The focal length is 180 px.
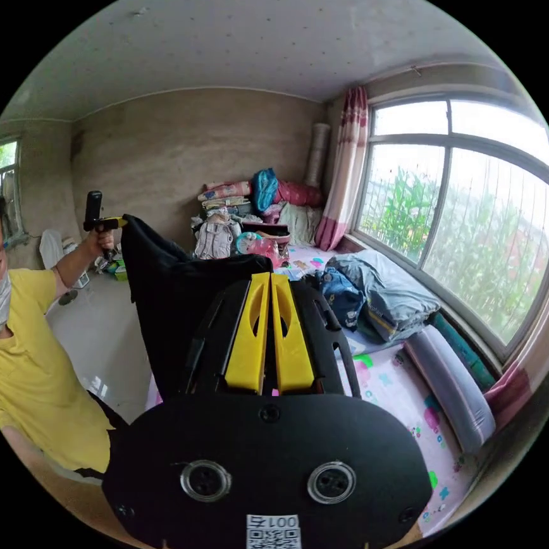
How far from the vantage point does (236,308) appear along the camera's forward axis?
87 mm

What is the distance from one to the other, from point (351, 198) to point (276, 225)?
99.4 centimetres

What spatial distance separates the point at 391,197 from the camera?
1.566 m

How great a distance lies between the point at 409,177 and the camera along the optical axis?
1.292 meters

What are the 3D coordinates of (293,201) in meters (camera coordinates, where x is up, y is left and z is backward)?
(0.957, -0.247, -2.218)

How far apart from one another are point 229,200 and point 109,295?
202.9 cm

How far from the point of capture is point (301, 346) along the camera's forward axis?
0.071 m

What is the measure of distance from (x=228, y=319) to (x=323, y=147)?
2804 mm

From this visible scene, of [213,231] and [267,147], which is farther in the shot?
[267,147]

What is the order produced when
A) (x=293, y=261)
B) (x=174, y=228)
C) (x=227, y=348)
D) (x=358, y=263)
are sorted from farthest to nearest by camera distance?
1. (x=174, y=228)
2. (x=293, y=261)
3. (x=358, y=263)
4. (x=227, y=348)

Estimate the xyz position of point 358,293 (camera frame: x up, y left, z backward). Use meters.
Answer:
(-0.105, -0.484, -0.952)

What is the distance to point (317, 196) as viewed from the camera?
229.2cm

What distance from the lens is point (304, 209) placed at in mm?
2261

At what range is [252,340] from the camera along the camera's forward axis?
0.240 feet

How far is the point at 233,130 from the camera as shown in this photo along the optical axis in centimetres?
194.0

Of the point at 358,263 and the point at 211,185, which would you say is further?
the point at 211,185

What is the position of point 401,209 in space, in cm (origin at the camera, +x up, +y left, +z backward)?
(65.5, -128.9, -146.9)

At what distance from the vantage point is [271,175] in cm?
195.0

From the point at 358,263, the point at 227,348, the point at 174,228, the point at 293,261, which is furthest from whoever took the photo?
the point at 174,228

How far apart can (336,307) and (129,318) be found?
1994 mm

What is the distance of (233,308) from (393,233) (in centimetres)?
203.1

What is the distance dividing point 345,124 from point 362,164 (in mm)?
522

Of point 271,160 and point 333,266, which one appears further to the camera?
point 271,160
